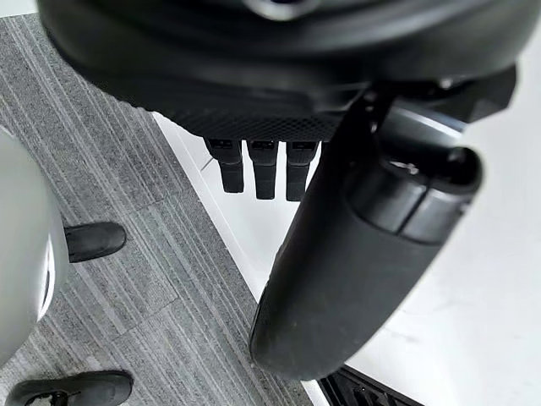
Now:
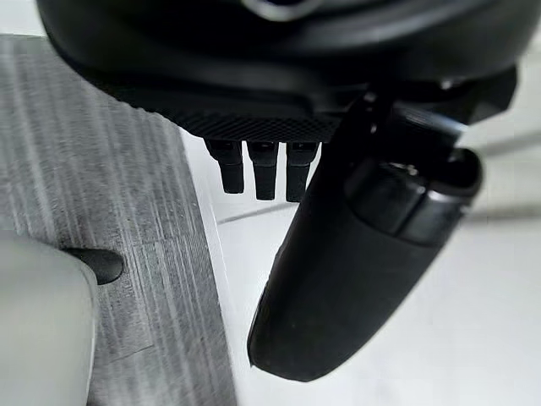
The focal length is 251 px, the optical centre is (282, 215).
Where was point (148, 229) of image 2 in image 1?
[137, 195]
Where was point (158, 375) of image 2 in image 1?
[190, 322]
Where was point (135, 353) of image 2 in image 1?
[163, 308]
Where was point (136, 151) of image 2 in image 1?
[100, 121]
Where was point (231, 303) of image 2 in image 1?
[236, 243]
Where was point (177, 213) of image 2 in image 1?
[161, 174]
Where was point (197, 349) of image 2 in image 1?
[219, 293]
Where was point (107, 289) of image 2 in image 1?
[118, 258]
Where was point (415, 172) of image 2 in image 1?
on the gripper
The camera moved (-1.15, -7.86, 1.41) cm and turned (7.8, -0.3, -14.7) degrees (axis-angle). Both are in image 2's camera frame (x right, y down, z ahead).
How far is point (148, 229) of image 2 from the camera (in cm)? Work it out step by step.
Same point in image 1: (137, 195)
Lens distortion: small
With the camera's turn undone = (137, 195) rotated by (-7.8, 0.3, 14.7) degrees = (146, 193)
Parallax in y = 193 - 229 = -36 px
Pixels from centre = 193 - 215 = -22 px
Depth = (focal length * move down - pixels from centre * move ahead) / parallax = (251 * (-7.86) - (-22) * 1.41) / (-36) = (-1972.86 - (-31.02)) / (-36) = -1941.84 / (-36) = 53.9 cm
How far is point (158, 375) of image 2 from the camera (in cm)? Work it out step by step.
Same point in image 1: (190, 322)
Lens distortion: small
With the camera's turn undone = (190, 322) rotated by (-7.8, 0.3, 14.7) degrees = (156, 335)
Parallax in y = 335 - 375 = -40 px
Pixels from centre = 335 - 215 = 120 px
Depth = (focal length * move down - pixels from centre * move ahead) / parallax = (251 * (-7.86) - 120 * 1.41) / (-40) = (-1972.86 - 169.2) / (-40) = -2142.06 / (-40) = 53.6 cm
